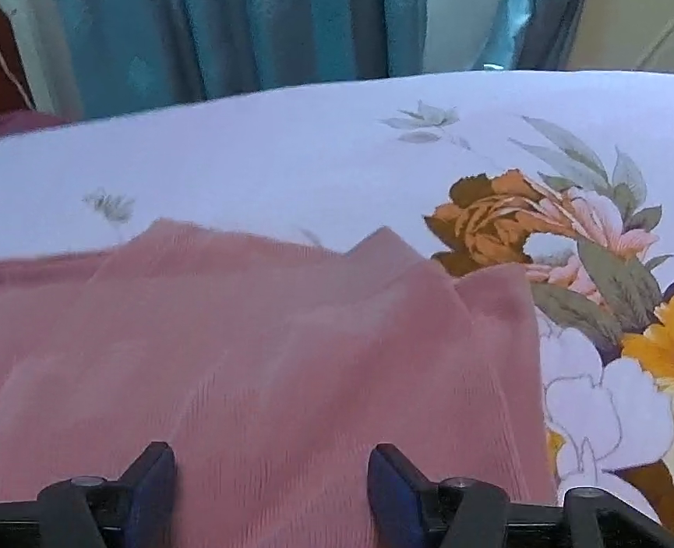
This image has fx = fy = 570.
Give an estimate of the distance between the surface at (623, 259) and the surface at (103, 240). [cm]
=> around 29.7 cm
What's the camera depth reading for the surface at (162, 277) (cm)?
=> around 27.7 cm
The surface at (216, 309) — depth (cm)?
=> around 25.0 cm
